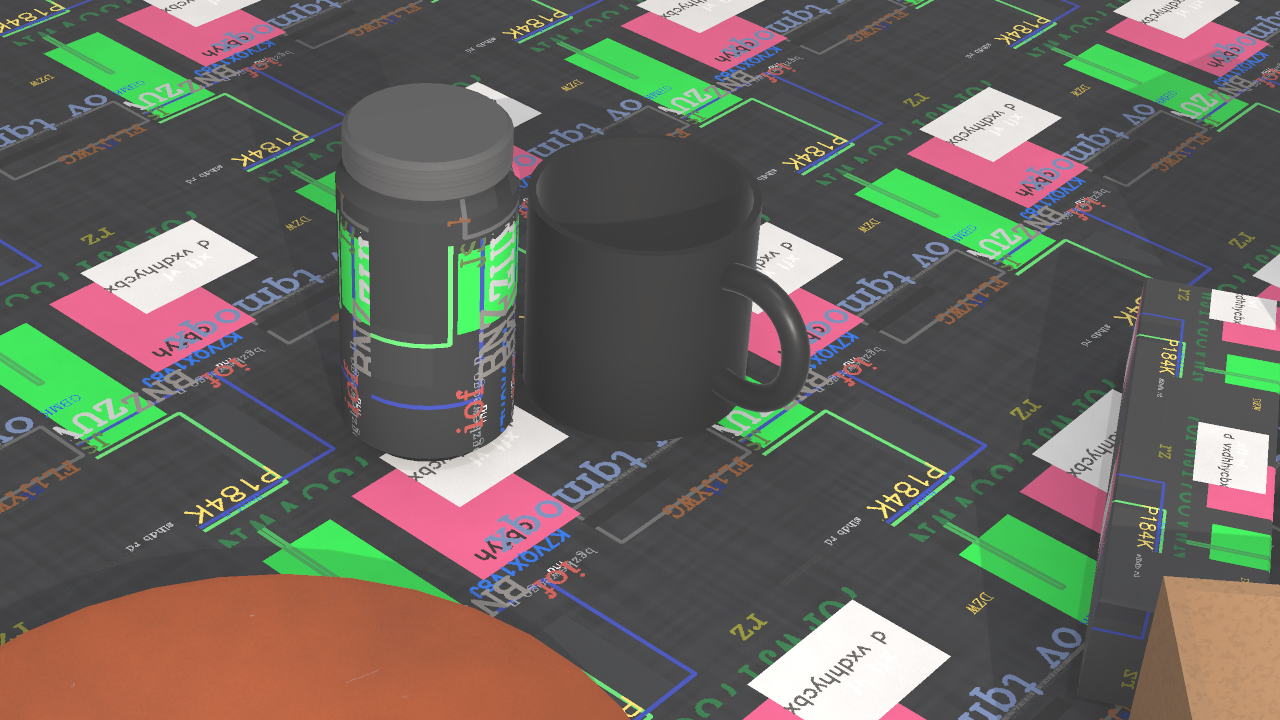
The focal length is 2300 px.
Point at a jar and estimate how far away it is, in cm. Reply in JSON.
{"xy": [427, 270], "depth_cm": 74.5}
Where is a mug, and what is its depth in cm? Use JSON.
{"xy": [649, 309], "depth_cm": 78.1}
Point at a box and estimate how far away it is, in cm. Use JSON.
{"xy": [1184, 468], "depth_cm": 75.0}
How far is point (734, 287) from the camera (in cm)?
78.2
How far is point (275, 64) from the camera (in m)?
1.025
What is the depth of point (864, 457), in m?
0.813
